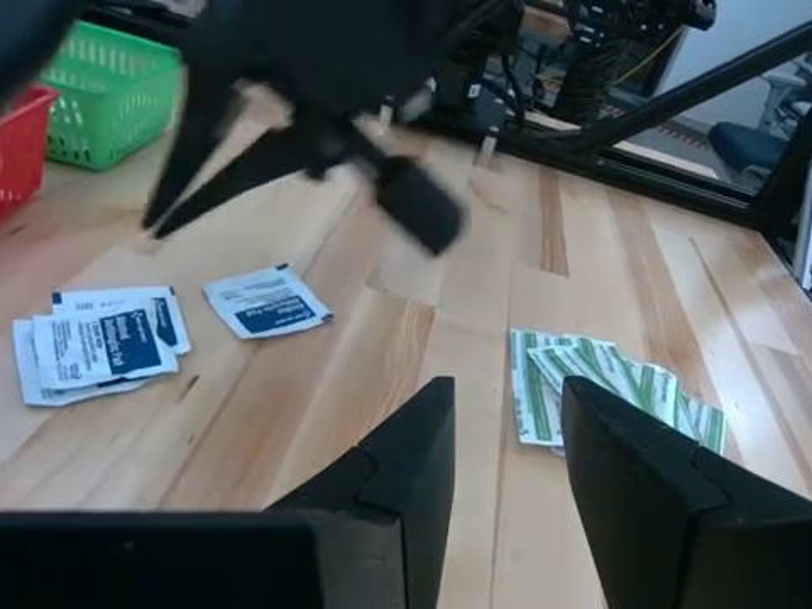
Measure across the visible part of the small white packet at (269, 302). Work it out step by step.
Actual size ≈ 4.8 cm
Endpoints: (219, 315), (310, 292)
Size in pixels = √((310 − 219)² + (315 − 292)²) = 94 px
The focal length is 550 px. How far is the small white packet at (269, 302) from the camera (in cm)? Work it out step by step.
Distance = focal length × actual size ÷ size in pixels = 550 × 4.8 ÷ 94 = 28.1 cm
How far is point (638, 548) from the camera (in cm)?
7.2
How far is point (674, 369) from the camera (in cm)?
33.6
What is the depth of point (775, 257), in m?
0.536
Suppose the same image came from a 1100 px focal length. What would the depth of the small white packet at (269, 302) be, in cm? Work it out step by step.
Distance = focal length × actual size ÷ size in pixels = 1100 × 4.8 ÷ 94 = 56.2 cm
